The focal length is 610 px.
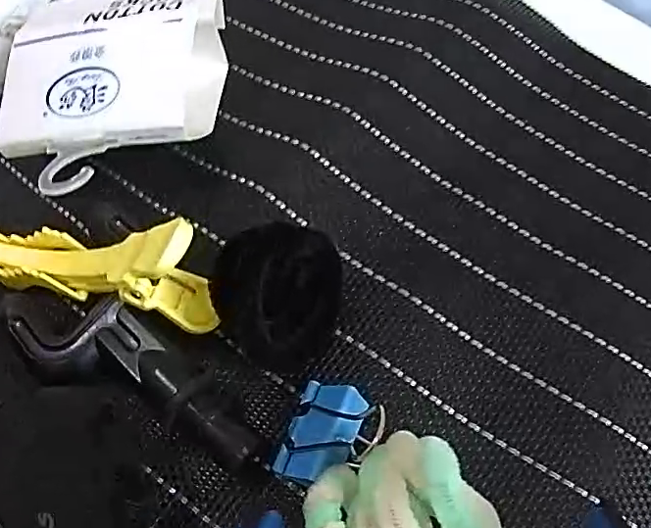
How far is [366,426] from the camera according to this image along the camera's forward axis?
0.148 m

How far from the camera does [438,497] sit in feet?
0.348

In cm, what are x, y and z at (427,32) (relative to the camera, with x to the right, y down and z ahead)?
(3.6, -9.0, 22.0)

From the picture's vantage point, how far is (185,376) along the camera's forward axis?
0.472 ft

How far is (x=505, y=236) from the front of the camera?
0.176 meters

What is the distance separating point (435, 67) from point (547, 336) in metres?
0.108

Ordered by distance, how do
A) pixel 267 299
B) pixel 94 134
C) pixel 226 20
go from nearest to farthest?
1. pixel 267 299
2. pixel 94 134
3. pixel 226 20

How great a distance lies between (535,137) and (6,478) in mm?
186

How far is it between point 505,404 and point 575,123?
0.360 ft

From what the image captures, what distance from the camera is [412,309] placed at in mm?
165

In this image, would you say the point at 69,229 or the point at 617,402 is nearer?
the point at 617,402

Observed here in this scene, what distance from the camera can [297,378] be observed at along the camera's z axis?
156 mm

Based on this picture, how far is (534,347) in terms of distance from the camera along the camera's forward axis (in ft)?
0.516

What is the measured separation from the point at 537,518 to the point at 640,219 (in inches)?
4.11

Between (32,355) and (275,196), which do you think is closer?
(32,355)

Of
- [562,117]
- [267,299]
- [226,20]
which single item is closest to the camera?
[267,299]

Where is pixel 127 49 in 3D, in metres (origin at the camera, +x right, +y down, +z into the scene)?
(-0.061, -0.066, 0.169)

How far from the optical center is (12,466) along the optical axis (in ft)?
0.374

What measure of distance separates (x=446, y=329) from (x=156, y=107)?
0.105 metres

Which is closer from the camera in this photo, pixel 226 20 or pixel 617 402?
pixel 617 402

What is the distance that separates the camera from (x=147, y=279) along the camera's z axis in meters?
0.144

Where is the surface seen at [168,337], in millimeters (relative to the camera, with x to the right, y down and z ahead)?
(-43, 19, 159)

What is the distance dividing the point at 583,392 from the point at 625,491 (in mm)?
30
